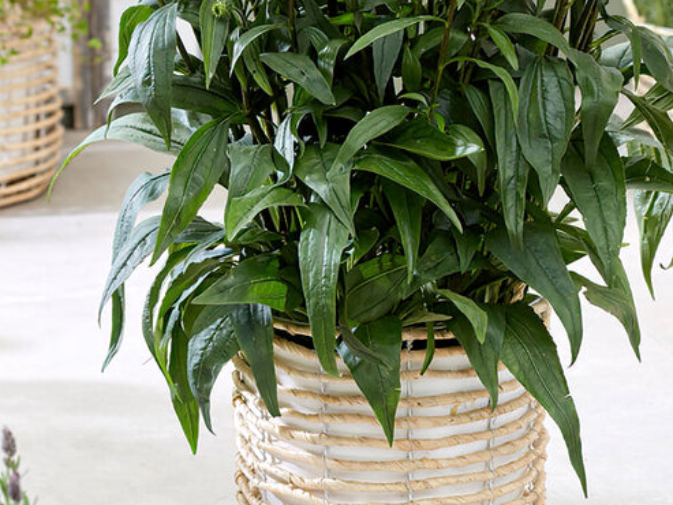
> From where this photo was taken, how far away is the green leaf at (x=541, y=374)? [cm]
~137.7 cm
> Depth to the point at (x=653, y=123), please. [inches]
~57.3 in
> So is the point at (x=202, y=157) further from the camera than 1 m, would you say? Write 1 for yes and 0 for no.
1
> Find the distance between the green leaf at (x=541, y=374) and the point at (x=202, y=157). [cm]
~28.5 cm
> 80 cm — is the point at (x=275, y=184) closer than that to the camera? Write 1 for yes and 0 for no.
0
